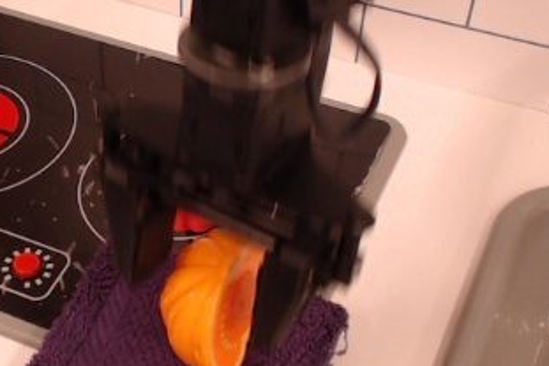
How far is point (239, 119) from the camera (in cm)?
32.9
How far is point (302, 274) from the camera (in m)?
0.344
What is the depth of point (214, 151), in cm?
34.2
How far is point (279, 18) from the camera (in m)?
0.304
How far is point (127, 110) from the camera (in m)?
0.370
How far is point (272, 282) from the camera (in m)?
0.353
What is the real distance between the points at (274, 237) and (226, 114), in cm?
4.9
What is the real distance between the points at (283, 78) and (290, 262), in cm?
6.3
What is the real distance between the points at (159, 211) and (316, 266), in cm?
6.9
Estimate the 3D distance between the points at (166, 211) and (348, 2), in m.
0.113
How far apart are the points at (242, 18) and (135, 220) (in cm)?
9.5
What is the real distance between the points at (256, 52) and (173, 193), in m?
0.076
